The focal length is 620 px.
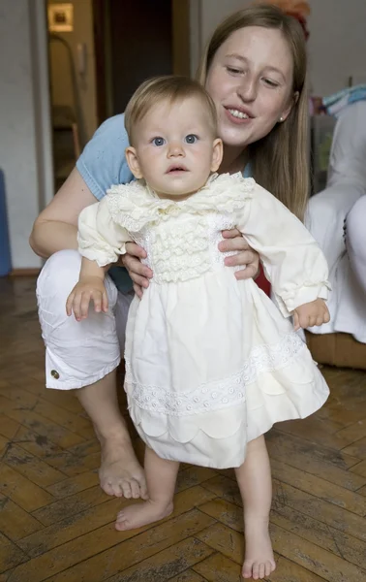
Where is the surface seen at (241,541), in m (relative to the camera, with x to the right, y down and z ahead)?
(0.09, 0.37, 0.91)

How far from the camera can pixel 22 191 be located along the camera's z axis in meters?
3.27

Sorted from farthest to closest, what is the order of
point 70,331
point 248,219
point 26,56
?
point 26,56 > point 70,331 > point 248,219

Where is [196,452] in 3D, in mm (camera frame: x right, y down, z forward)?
(18, 223, 854)

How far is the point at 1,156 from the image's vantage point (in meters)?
3.25

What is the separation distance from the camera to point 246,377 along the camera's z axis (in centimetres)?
86

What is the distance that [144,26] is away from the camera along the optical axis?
208 inches

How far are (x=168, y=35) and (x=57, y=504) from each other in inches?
195

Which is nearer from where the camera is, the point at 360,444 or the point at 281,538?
the point at 281,538

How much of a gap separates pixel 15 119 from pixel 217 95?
93.7 inches

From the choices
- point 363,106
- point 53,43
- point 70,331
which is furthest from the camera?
point 53,43

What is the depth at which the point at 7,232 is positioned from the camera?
3.28 metres

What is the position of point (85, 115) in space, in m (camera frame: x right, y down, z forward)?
(-0.84, -1.50, 5.32)

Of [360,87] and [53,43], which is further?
[53,43]

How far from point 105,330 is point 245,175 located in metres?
0.41

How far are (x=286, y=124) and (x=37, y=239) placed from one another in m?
0.52

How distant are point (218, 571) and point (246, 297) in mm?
376

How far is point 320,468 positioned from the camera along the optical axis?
1.12 m

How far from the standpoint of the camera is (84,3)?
502cm

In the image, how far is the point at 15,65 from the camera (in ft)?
10.4

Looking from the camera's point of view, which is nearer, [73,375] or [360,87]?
[73,375]

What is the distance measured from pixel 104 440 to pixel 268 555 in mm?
409

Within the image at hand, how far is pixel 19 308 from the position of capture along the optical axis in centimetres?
250
